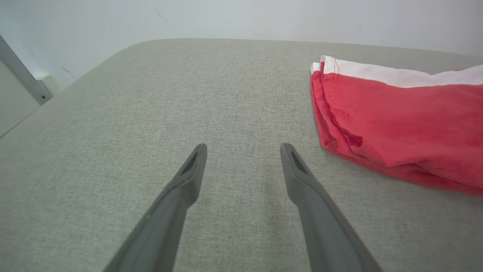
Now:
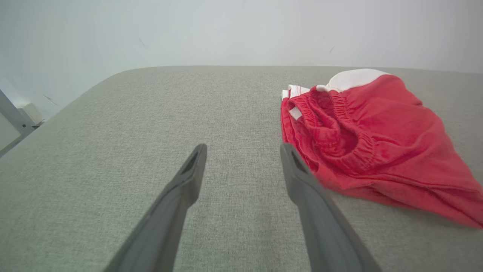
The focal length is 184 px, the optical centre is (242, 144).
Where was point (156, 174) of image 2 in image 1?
[178, 143]
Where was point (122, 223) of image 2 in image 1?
[143, 189]
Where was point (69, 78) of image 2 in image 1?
[86, 50]
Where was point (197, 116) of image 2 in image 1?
[220, 86]
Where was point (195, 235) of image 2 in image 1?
[220, 206]
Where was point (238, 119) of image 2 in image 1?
[264, 91]
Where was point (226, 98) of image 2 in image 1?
[250, 70]
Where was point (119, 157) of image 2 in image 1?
[139, 124]
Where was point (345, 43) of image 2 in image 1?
[377, 21]
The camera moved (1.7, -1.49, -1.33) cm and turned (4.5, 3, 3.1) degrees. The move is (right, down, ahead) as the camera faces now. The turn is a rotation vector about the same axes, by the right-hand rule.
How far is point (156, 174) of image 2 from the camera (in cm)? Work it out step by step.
In image 1: (178, 143)
Lens distortion: small
Corrected for the turn = (178, 143) rotated by (-4.5, -3, -3.1) degrees = (167, 161)
Parallax in y = 161 − 174 = -13 px
Pixels from centre = 161 − 144 = 17 px
Depth = (focal length × move down − pixels from centre × move ahead) / parallax = (184 × (-1.49) − 17 × (-1.33)) / (-13) = (-274.16 − (-22.61)) / (-13) = -251.55 / (-13) = 19.4 cm
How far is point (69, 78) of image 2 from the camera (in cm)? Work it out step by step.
In image 1: (86, 50)
Lens distortion: too large to triangulate
Estimated depth ≈ 60.5 cm
